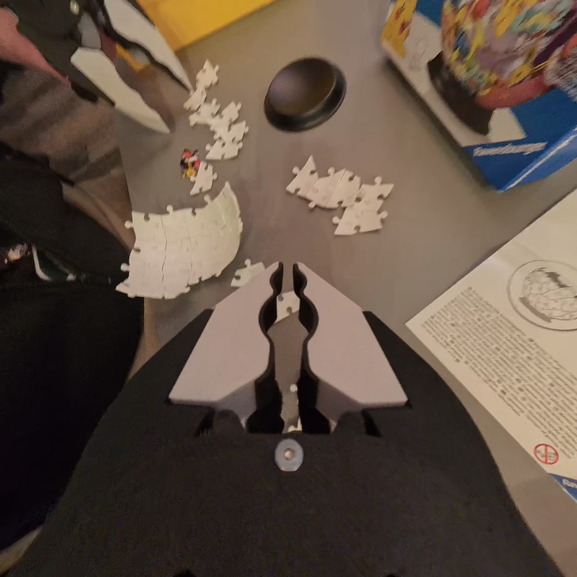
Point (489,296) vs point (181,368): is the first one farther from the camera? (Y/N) Y
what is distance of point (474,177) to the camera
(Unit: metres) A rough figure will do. around 0.20 meters
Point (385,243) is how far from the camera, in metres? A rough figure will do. around 0.21 meters
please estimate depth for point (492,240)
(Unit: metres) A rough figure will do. around 0.19 meters
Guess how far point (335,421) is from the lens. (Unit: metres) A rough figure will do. around 0.07 meters
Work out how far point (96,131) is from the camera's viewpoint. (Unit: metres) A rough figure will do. around 1.53 meters
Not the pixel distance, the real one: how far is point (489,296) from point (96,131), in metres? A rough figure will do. around 2.16 meters
